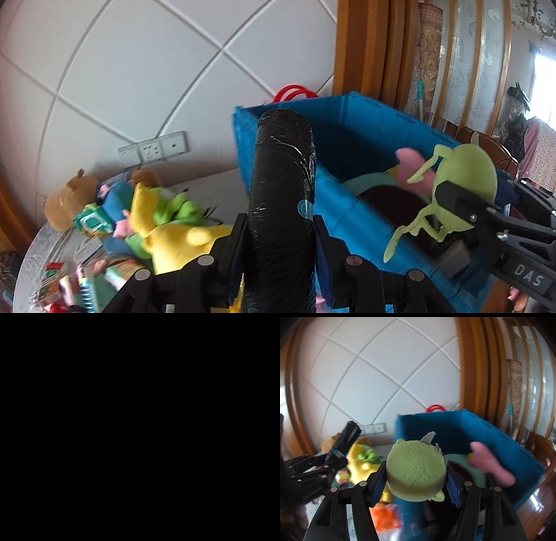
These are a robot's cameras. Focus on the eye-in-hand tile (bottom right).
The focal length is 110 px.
[INFO] depth to the round green plush toy seen at <416, 470>: 3 inches.
[INFO] grip width for the round green plush toy seen at <416, 470>: 2 inches.
[INFO] the bin seen at <487, 437>/the black roll seen at <347, 437> farther from lens: The bin.
[INFO] spatial distance the round green plush toy seen at <416, 470> to the bin seen at <487, 437>: 18 inches.
[INFO] the pink plush seen at <492, 465> depth (from camera): 11 inches.
